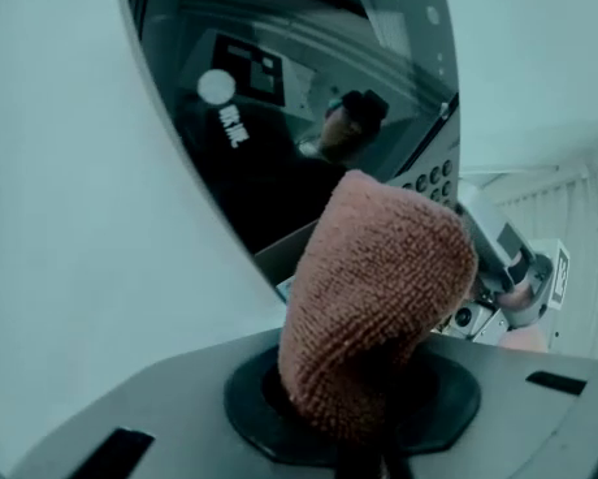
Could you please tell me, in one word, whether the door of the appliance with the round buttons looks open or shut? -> Shut
Tell me how far into the scene pixel <521, 250> sits, measured from the camera. -> 96 mm
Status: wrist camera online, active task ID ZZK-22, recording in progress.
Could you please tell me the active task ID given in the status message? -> ZZK-22
Tell me the distance between the camera and pixel <488, 336>. -> 109 mm
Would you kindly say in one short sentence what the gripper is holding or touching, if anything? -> The gripper is holding a bunched-up, reddish-brown cloth.
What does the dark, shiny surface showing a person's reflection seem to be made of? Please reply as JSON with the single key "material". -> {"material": "glass"}
What's the distance from my viewpoint to the cloth at pixel <372, 287>? -> 55 mm
